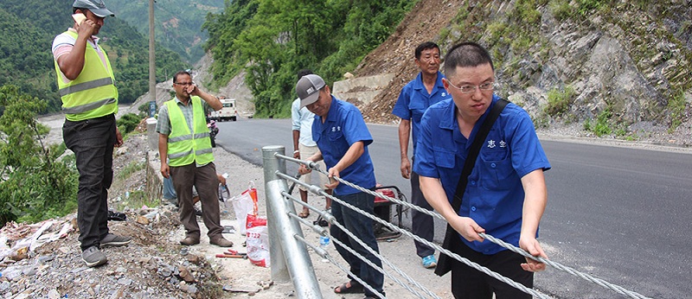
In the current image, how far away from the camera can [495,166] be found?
228 cm

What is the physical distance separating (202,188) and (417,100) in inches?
92.4

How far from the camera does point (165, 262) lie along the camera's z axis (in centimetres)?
418

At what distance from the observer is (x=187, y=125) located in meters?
5.21

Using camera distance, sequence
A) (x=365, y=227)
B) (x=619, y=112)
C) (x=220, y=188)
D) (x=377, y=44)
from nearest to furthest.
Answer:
(x=365, y=227)
(x=220, y=188)
(x=619, y=112)
(x=377, y=44)

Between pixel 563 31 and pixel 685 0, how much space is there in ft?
10.6

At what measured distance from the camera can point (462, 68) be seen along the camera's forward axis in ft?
7.22

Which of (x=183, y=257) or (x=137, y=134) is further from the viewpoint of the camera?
(x=137, y=134)

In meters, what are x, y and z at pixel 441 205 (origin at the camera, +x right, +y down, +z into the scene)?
(0.42, 0.25, 2.30)

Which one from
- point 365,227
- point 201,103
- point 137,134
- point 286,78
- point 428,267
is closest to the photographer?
point 365,227

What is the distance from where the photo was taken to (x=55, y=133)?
45000 mm

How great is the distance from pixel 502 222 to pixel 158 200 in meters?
6.35

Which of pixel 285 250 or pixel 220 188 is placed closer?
pixel 285 250

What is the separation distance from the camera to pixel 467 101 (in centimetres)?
222

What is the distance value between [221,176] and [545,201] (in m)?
5.10

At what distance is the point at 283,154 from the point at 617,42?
42.9ft

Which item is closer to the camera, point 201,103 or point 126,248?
point 126,248

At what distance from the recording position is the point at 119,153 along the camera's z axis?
1647 centimetres

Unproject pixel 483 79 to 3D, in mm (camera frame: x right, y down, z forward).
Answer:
(579, -292, 2197)

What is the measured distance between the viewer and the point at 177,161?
16.9 ft

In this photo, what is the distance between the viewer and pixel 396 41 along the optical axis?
2780cm

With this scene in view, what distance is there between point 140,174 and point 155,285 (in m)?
9.17

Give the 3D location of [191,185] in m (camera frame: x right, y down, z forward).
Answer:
(-1.55, 0.36, 5.26)
